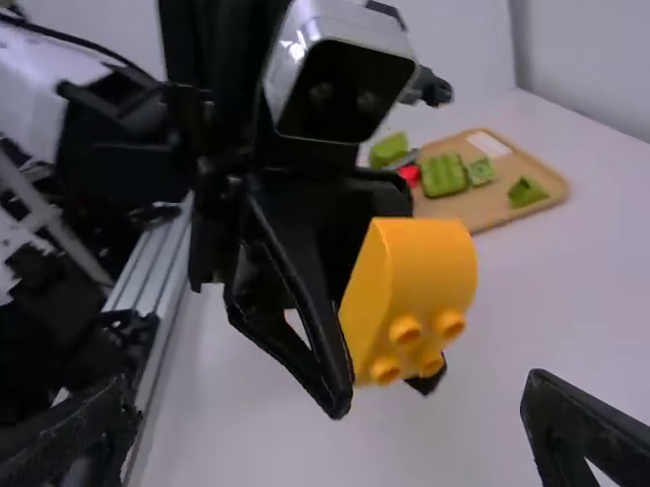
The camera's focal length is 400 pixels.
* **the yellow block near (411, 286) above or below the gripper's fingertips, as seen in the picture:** above
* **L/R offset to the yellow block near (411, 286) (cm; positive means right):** 2
